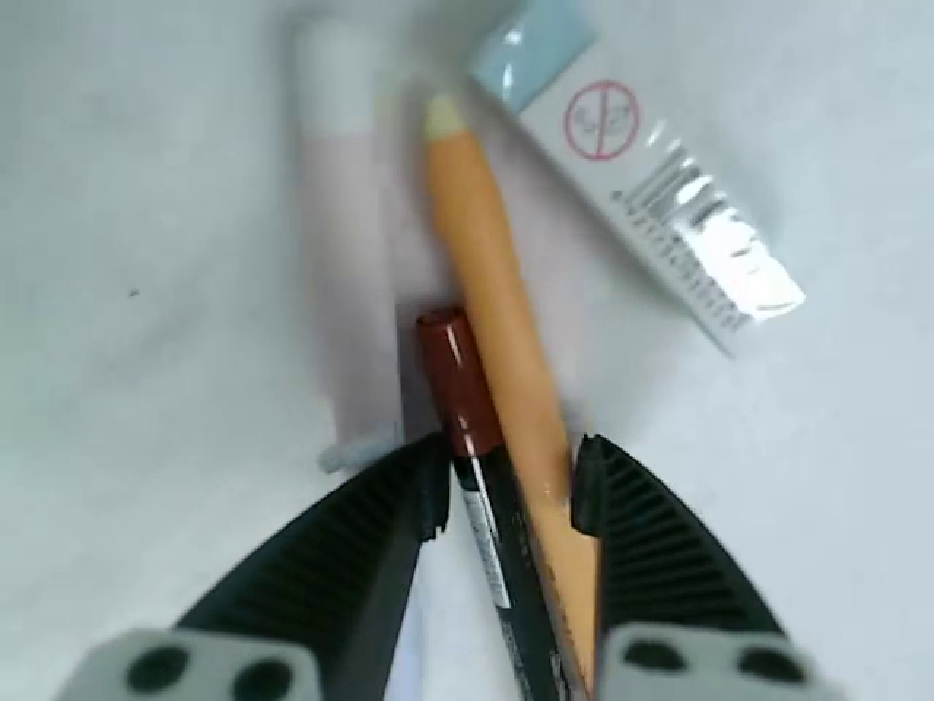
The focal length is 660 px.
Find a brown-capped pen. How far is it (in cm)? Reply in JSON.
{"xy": [456, 380], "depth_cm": 12.4}
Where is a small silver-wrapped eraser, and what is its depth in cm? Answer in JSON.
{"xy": [642, 175], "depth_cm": 11.5}
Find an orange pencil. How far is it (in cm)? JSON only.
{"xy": [489, 279], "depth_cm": 12.3}
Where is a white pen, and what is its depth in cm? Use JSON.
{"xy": [352, 219], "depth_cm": 13.0}
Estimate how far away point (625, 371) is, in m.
0.146
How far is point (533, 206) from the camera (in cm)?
13.2
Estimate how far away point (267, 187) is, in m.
0.128
